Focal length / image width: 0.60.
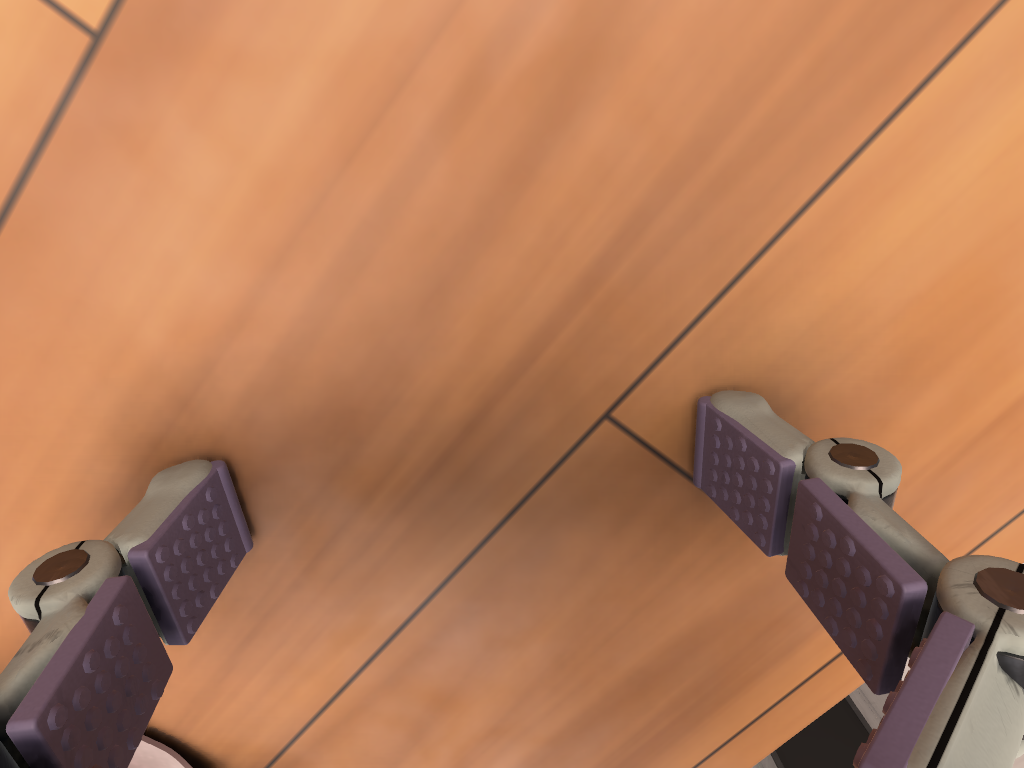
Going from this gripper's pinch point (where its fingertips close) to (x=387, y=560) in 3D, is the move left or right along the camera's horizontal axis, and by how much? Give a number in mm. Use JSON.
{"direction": "left", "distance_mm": 20}

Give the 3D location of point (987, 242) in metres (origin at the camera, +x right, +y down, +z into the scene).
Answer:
(0.097, -0.029, 0.128)

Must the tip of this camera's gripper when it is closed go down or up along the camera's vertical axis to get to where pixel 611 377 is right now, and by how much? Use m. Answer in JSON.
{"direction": "up", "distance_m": 0.019}

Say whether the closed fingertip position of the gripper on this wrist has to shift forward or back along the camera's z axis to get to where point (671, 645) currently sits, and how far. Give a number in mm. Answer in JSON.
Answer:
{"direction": "forward", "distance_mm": 30}

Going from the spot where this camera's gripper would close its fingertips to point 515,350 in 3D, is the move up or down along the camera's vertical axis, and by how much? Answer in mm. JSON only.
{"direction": "up", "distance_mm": 24}

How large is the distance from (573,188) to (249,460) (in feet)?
0.279

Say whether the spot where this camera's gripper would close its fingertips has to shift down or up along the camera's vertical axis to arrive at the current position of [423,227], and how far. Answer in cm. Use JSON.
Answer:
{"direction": "up", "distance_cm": 4.6}

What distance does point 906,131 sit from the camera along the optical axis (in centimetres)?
11.6

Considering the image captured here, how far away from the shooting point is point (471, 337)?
0.123 m

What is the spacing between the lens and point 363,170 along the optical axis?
108 mm

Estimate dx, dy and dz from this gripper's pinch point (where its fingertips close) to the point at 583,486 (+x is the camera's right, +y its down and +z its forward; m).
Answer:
(0.025, 0.006, 0.004)

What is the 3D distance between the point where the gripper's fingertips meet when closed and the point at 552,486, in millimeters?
19

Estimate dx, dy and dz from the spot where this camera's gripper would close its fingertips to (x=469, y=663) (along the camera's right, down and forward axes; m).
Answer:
(-0.002, 0.056, 0.024)

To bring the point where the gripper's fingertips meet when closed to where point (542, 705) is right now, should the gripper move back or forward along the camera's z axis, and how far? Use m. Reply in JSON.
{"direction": "forward", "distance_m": 0.034}

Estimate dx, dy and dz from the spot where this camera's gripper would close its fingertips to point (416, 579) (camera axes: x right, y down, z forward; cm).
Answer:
(-1.4, 2.9, 1.0)

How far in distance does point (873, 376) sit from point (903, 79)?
0.198ft

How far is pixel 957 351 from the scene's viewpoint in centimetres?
13.8

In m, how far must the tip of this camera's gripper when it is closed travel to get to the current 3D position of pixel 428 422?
0.015

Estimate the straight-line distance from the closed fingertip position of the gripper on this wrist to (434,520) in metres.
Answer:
0.016

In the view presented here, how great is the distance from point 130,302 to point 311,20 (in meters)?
0.059
